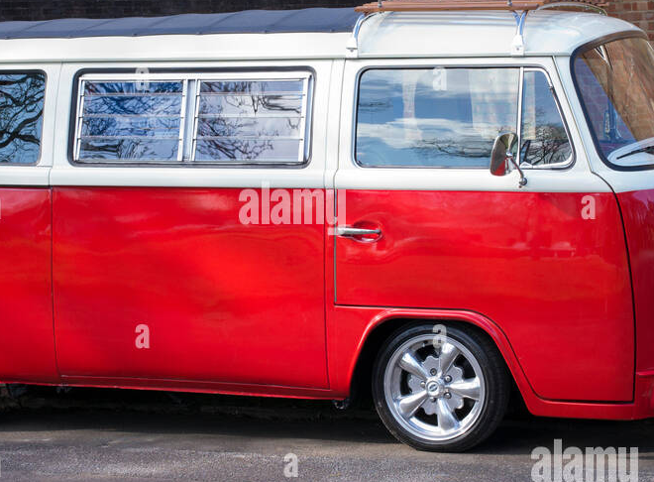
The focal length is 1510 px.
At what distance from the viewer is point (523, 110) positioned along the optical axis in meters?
7.31

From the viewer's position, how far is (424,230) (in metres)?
7.37

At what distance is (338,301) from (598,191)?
4.62 feet

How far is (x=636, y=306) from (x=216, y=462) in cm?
222

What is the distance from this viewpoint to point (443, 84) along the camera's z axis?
294 inches

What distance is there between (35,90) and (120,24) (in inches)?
23.4

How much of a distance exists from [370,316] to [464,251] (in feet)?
1.95

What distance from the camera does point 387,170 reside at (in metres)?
7.46

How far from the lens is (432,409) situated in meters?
7.64

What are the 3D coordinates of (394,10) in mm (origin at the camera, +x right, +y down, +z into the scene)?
(344, -1168, 7697)

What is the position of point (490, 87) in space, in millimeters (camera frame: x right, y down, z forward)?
(797, -745, 7395)

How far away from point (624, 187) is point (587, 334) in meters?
0.71

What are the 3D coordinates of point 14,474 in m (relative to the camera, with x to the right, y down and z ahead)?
(-1.54, 1.15, 7.42)

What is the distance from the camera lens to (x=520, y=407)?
8.42 meters

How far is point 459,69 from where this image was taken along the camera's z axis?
7.44 m

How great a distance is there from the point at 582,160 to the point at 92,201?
259cm

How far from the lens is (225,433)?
8.32 m

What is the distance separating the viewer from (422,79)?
7501mm
